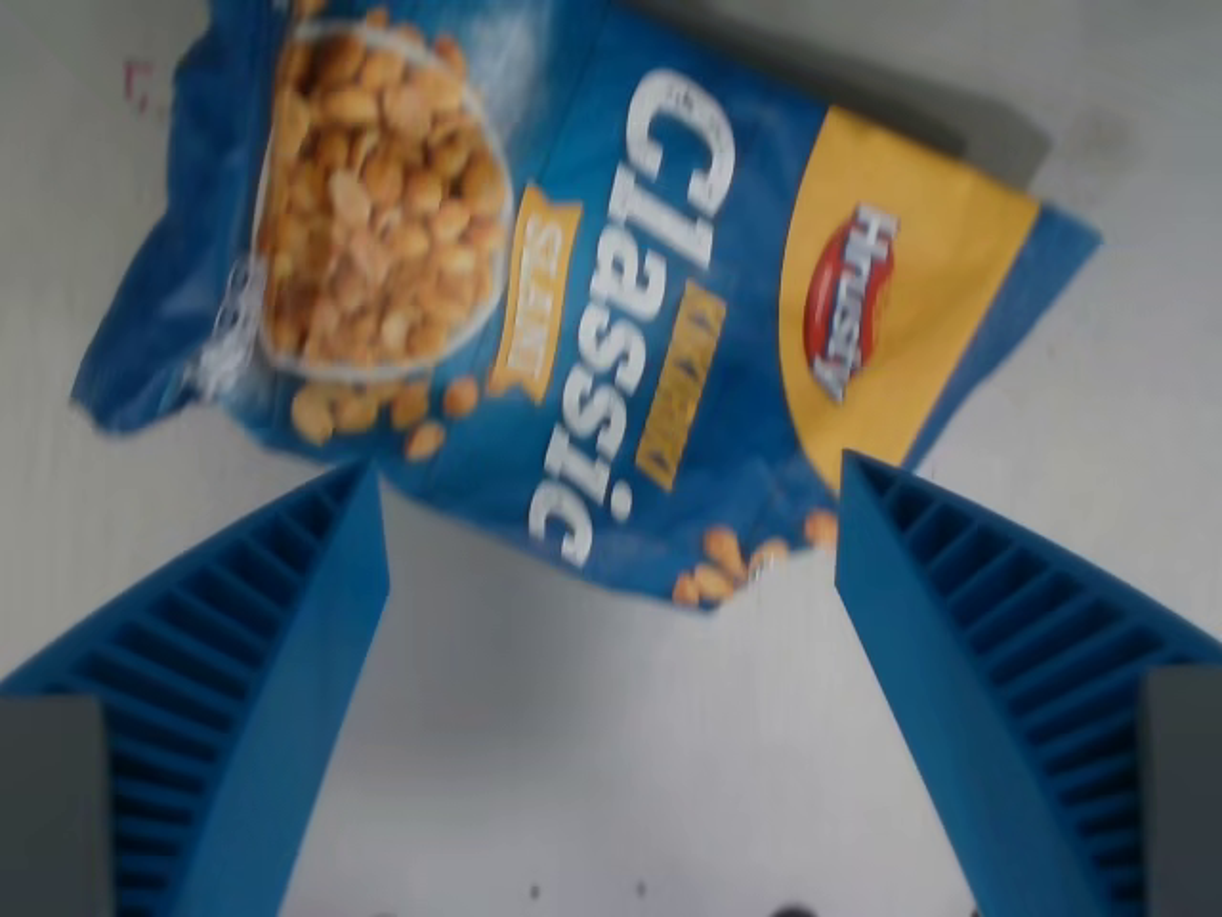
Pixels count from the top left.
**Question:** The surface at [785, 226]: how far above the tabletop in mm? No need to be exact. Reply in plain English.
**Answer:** It's 22 mm up.

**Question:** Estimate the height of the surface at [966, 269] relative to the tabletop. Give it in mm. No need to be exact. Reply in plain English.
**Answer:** Its height is 33 mm.

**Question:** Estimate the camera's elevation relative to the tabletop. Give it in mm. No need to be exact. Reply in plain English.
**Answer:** The camera is at 309 mm.

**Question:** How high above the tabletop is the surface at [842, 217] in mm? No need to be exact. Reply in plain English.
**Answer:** It's 25 mm up.

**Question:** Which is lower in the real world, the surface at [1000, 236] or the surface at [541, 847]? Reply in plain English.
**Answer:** The surface at [541, 847] is lower.

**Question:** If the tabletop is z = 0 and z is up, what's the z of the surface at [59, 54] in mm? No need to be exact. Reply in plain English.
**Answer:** It's 0 mm up.

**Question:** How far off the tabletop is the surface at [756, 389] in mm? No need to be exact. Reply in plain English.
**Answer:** It's 25 mm up.

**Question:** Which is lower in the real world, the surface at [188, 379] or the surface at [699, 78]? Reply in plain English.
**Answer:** The surface at [699, 78] is lower.

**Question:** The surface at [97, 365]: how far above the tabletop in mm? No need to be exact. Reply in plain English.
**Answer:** It's 36 mm up.

